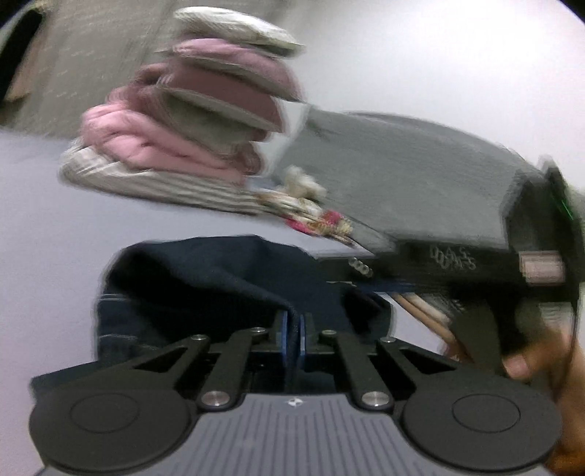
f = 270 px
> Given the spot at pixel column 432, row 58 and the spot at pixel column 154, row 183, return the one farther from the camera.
spot at pixel column 432, row 58
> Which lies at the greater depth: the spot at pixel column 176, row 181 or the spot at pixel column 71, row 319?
spot at pixel column 176, row 181
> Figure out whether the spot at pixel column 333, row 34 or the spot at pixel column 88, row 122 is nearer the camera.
spot at pixel column 88, row 122
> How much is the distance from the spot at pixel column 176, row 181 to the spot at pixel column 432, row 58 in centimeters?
153.1
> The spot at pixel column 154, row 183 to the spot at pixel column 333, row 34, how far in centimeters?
213.1
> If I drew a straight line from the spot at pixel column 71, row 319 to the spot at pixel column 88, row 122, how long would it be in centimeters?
66.4
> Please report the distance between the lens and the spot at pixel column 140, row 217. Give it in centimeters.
54.0
